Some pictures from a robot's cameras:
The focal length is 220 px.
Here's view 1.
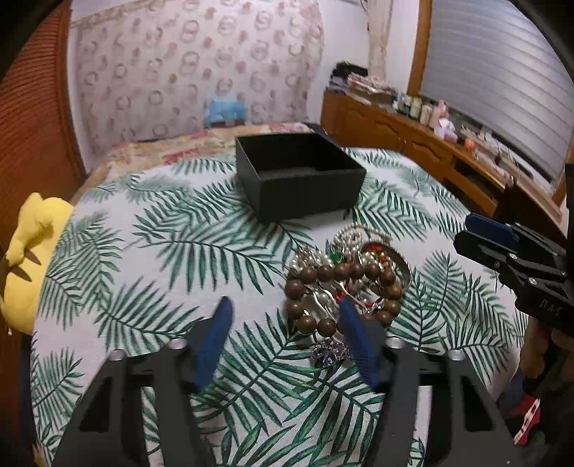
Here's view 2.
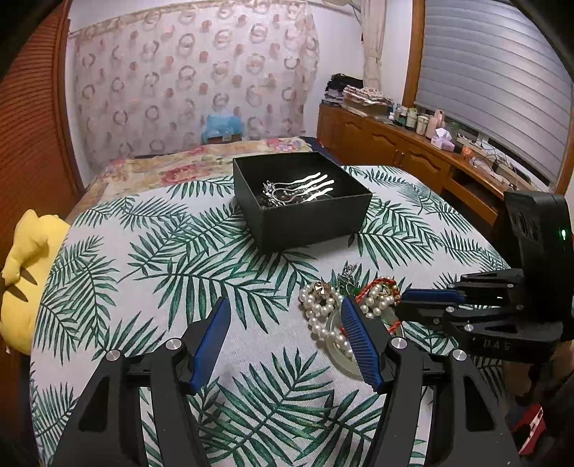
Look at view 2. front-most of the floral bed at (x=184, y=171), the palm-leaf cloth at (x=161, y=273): The palm-leaf cloth
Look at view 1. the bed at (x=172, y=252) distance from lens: 0.201 m
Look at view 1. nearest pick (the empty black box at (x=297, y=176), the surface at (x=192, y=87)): The empty black box at (x=297, y=176)
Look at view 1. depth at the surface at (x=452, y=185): 1.035 m
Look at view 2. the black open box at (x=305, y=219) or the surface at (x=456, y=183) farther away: The surface at (x=456, y=183)
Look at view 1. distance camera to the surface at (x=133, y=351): 0.128 m
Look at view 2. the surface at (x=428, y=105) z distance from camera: 1.297 m
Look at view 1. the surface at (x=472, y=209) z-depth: 0.960 m
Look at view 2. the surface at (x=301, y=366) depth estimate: 0.146 m
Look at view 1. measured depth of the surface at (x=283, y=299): 0.179 m
